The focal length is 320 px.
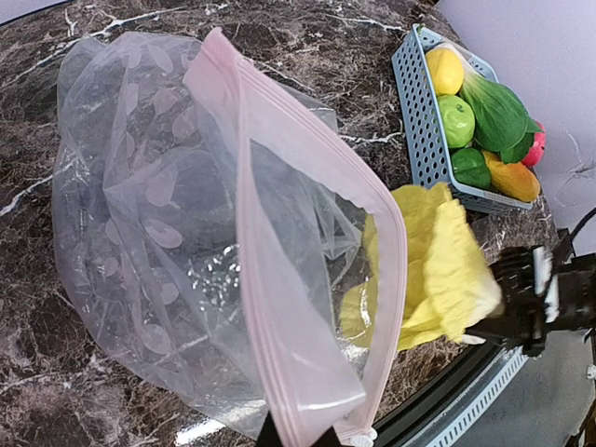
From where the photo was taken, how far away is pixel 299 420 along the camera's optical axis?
69 mm

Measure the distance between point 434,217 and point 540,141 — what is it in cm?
32.3

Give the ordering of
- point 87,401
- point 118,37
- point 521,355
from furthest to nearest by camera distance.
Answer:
point 521,355 → point 118,37 → point 87,401

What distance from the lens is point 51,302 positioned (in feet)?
0.816

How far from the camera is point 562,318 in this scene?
209 millimetres

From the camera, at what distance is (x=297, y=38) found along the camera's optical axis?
0.430 m

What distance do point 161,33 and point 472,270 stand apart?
454 mm

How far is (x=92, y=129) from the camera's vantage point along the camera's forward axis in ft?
0.888

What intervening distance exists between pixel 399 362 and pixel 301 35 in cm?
48.3

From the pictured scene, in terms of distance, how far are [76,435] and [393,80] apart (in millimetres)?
645

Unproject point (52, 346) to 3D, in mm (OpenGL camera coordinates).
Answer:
(-234, -120, -238)

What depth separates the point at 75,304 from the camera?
0.254 metres

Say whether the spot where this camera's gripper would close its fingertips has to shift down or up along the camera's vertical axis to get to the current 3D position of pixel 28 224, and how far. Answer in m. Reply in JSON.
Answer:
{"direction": "up", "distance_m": 0.054}

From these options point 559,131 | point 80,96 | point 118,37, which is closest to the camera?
point 80,96

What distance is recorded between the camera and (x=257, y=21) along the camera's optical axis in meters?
0.415

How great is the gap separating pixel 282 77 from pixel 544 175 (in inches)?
27.23

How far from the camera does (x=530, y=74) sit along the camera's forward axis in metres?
0.563

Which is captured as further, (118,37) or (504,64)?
(504,64)

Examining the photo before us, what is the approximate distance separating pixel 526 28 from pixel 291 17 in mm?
586

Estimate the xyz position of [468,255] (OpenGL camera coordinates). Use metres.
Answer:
(0.137, -0.024, -0.218)

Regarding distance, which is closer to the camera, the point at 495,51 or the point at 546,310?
the point at 546,310

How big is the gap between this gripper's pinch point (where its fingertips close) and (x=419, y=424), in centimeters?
36.7

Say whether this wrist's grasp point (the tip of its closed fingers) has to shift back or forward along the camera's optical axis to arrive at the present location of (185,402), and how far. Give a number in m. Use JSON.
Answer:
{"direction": "forward", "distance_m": 0.174}

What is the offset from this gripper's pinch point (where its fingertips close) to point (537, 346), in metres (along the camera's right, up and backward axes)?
(0.218, -0.055, -0.118)

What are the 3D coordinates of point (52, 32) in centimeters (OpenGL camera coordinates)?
(-33.4, 27.1, -30.4)

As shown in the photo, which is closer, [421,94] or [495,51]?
[421,94]

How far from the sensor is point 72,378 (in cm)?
23.7
